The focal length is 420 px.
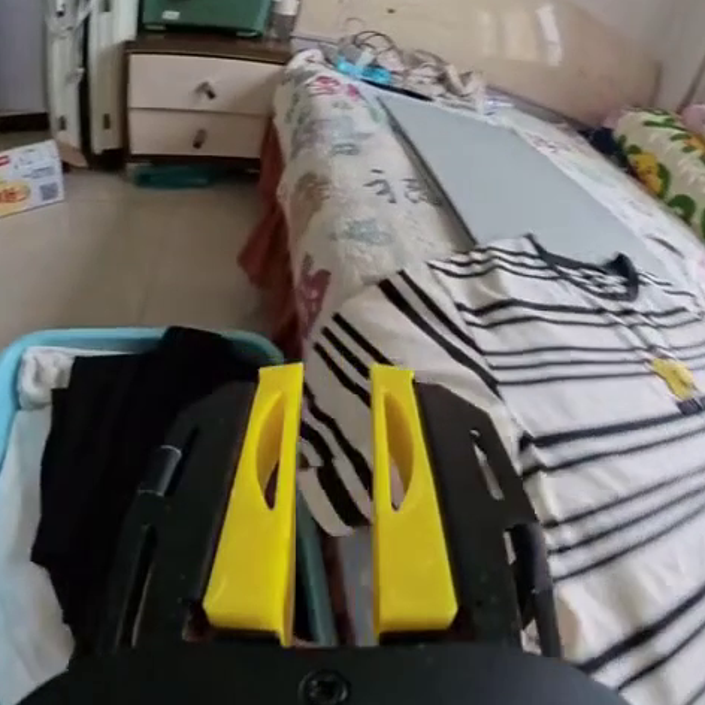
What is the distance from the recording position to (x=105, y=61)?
1528 mm

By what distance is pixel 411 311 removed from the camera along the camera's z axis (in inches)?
21.51

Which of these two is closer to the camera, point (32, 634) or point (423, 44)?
point (32, 634)

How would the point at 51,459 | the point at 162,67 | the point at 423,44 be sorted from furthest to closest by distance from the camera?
1. the point at 423,44
2. the point at 162,67
3. the point at 51,459

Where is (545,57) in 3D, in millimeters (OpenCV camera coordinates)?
(1372, -2067, 2352)

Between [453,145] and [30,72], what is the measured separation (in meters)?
2.810

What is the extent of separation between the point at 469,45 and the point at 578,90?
962 mm

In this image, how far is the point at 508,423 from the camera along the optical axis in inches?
16.66

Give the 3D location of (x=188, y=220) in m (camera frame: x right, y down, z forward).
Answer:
(-0.735, -0.601, 1.761)

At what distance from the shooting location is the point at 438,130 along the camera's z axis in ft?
4.136

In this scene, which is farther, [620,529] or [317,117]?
[317,117]

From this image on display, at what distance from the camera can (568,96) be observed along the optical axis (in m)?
2.550

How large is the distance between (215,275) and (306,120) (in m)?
0.679

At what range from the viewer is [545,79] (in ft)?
8.062

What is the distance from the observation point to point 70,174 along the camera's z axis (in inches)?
72.27

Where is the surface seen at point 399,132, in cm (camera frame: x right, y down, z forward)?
(14.7, -66.7, 117.4)

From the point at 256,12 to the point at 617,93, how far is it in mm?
2730

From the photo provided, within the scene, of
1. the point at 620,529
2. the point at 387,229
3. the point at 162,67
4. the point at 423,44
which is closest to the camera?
the point at 620,529

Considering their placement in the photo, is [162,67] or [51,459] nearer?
[51,459]

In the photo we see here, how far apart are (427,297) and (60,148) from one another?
2.211m

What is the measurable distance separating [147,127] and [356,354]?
191.4 centimetres

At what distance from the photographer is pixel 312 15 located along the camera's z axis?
78.60 inches

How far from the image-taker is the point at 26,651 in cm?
37.3
